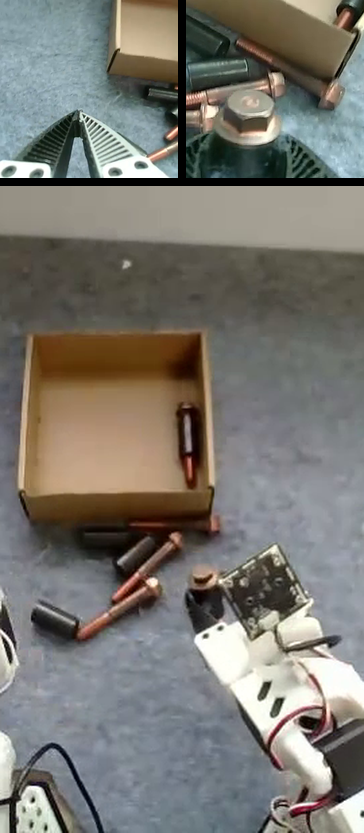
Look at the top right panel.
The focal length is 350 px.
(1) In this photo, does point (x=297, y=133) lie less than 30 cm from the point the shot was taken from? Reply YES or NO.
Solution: YES
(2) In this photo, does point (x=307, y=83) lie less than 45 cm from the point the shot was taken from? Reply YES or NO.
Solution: YES
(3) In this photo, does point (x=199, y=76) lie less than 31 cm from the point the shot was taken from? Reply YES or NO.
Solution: YES
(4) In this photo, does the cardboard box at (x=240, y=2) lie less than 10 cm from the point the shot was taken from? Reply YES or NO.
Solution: NO
